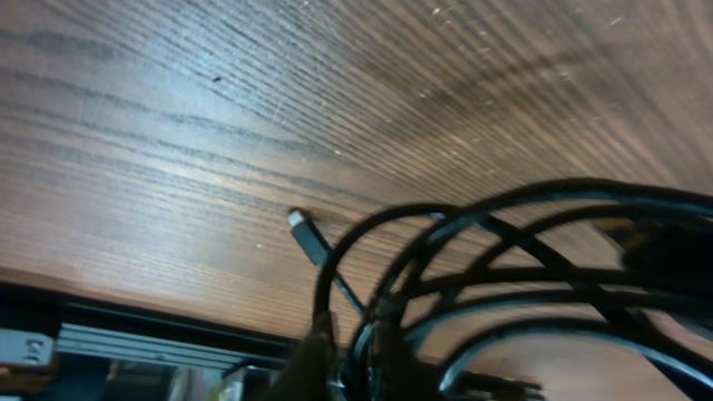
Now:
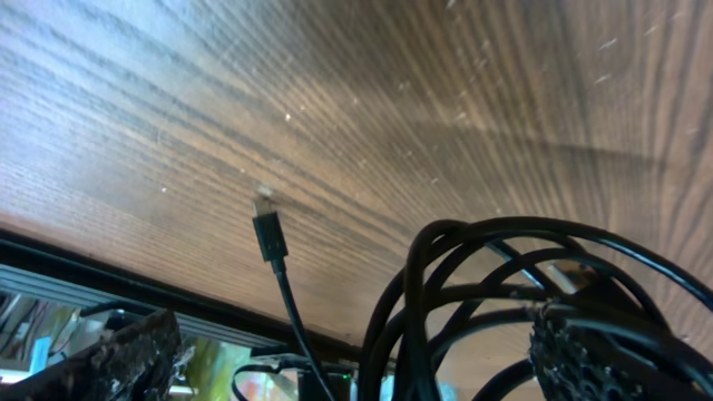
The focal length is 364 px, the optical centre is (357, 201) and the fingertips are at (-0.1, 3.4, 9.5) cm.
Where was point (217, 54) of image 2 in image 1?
[269, 118]
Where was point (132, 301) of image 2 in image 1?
[258, 356]
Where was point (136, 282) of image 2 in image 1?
[258, 339]
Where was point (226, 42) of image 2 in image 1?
[273, 107]
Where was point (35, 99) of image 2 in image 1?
[156, 196]
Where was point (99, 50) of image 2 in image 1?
[189, 144]
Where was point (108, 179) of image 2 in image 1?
[216, 248]
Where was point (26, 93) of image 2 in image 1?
[150, 192]
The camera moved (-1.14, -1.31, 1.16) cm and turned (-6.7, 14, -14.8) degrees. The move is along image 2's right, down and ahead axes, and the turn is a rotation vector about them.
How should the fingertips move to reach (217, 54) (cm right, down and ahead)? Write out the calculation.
In image 1: (269, 118)
Lens distortion: small
Corrected for the turn = (269, 118) rotated by (6.7, -14, 14.8) degrees = (196, 27)
Parallax in y = 27 − 54 = -27 px
Pixels from centre = 27 − 201 = -174 px
Depth = (focal length × move down − pixels from centre × move ahead) / parallax = (364 × (-1.31) − (-174) × 1.16) / (-27) = (-476.84 − (-201.84)) / (-27) = -275 / (-27) = 10.2 cm
Right of the camera = (x − centre x) × depth / focal length = (217 − 357) × 10.2 / 364 = -3.9 cm
Down from the camera = (y − centre y) × depth / focal length = (54 − 201) × 10.2 / 364 = -4.1 cm
Offset = (right, down, depth) − fingertips = (-3.9, -4.1, 10.2) − (-0.1, 3.4, 9.5) = (-3.8, -7.5, 0.7) cm
Is that point where the fingertips would close? no
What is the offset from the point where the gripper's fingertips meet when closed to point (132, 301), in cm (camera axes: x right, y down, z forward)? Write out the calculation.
In image 1: (258, 356)
Lens distortion: small
Corrected for the turn = (258, 356) rotated by (6.7, -14, 14.8) degrees = (125, 279)
Parallax in y = 279 − 301 = -22 px
Pixels from centre = 279 − 201 = 78 px
Depth = (focal length × move down − pixels from centre × move ahead) / parallax = (364 × (-1.31) − 78 × 1.16) / (-22) = (-476.84 − 90.48) / (-22) = -567.32 / (-22) = 25.8 cm
Right of the camera ≈ -16.2 cm
Down from the camera ≈ 7.2 cm
Offset = (right, down, depth) − fingertips = (-16.2, 7.2, 25.8) − (-0.1, 3.4, 9.5) = (-16.1, 3.8, 16.3) cm
Is that point where the fingertips would close? no
